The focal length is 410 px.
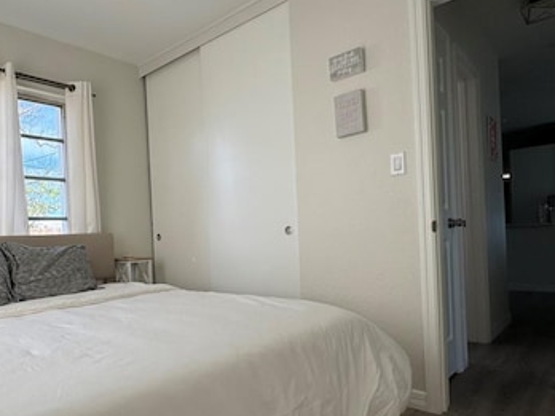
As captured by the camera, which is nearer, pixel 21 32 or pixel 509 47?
pixel 21 32

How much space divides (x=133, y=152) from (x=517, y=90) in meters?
4.91

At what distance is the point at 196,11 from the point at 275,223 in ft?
5.31

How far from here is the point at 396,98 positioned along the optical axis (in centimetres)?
238

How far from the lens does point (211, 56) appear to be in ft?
10.7

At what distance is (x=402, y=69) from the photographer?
7.78 ft

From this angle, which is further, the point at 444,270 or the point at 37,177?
the point at 37,177

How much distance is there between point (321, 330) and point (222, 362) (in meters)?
0.48

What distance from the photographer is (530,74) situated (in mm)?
5352

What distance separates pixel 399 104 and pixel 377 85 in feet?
0.57

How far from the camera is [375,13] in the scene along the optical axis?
97.7 inches

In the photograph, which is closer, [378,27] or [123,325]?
[123,325]

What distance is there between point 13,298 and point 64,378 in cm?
141

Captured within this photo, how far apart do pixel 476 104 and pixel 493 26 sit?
2.11ft

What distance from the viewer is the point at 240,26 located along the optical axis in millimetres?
3097

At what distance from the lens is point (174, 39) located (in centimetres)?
334

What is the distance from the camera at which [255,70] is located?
3008 mm

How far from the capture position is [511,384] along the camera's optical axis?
2608 mm

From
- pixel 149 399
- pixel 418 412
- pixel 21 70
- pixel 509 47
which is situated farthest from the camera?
pixel 509 47

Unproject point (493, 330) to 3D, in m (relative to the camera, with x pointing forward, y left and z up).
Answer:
(3.73, -1.71, -1.04)

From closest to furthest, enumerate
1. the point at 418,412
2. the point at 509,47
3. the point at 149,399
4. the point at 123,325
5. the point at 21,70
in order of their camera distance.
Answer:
the point at 149,399, the point at 123,325, the point at 418,412, the point at 21,70, the point at 509,47

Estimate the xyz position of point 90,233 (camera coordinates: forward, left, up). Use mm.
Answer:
(2964, 1481, -200)

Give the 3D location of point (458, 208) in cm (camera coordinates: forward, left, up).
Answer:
(328, -124, -3)
